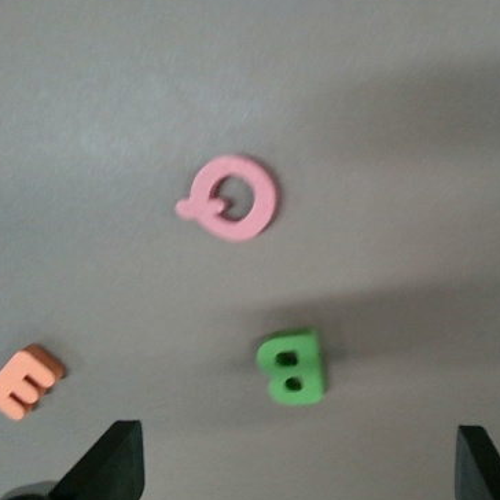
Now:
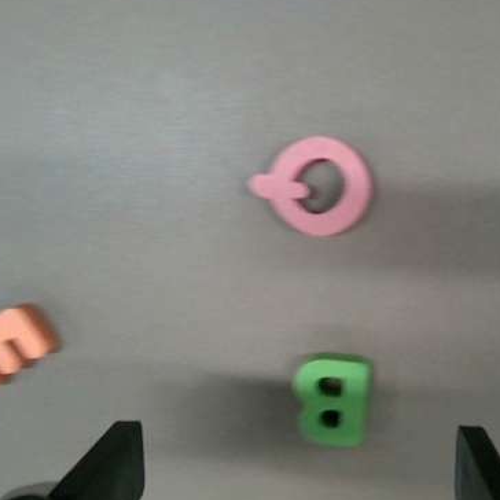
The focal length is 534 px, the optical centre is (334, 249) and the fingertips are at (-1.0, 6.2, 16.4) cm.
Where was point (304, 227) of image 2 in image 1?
[228, 236]
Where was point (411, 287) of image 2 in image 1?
[334, 264]
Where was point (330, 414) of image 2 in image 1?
[292, 380]
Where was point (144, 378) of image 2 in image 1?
[140, 382]
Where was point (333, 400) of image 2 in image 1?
[292, 369]
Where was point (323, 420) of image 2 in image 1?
[288, 386]
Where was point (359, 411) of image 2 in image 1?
[316, 374]
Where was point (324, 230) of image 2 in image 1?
[245, 235]
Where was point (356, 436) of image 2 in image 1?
[318, 394]
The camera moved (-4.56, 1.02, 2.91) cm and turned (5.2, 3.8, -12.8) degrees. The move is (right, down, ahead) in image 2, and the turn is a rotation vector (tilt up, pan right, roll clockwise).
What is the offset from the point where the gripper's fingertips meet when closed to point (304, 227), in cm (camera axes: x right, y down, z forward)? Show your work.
Same point in image 1: (228, 236)
Lens distortion: small
Corrected for the turn = (228, 236) rotated by (-5.2, -3.8, 12.8) degrees = (191, 257)
Disparity in x = 191 - 304 = -113 px
Pixels from centre = 191 - 334 = -143 px
Depth = (focal length * move right - pixels from centre * move ahead) / disparity = (534 * (-4.56) - (-143) * 2.91) / (-113) = (-2435.04 - (-416.13)) / (-113) = -2018.91 / (-113) = 17.9 cm
Right of the camera = (x - centre x) * depth / focal length = (304 - 334) * 17.9 / 534 = -1.0 cm
Down from the camera = (y - centre y) * depth / focal length = (227 - 249) * 17.9 / 534 = -0.7 cm
From the fingertips = (right, down, depth) - fingertips = (-1.0, -0.7, 17.9) - (-1.0, 6.2, 16.4) = (0.0, -6.9, 1.5) cm
Between the fingers? no
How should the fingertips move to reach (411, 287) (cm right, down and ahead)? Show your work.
Same point in image 1: (334, 264)
Lens distortion: small
Corrected for the turn = (334, 264) rotated by (-5.2, -3.8, 12.8) degrees = (290, 308)
Disparity in x = 290 - 411 = -121 px
Pixels from centre = 290 - 334 = -44 px
Depth = (focal length * move right - pixels from centre * move ahead) / disparity = (534 * (-4.56) - (-44) * 2.91) / (-121) = (-2435.04 - (-128.04)) / (-121) = -2307 / (-121) = 19.1 cm
Right of the camera = (x - centre x) * depth / focal length = (411 - 334) * 19.1 / 534 = 2.8 cm
Down from the camera = (y - centre y) * depth / focal length = (287 - 249) * 19.1 / 534 = 1.4 cm
From the fingertips = (right, down, depth) - fingertips = (2.8, 1.4, 19.1) - (-1.0, 6.2, 16.4) = (3.8, -4.8, 2.7) cm
Between the fingers? no
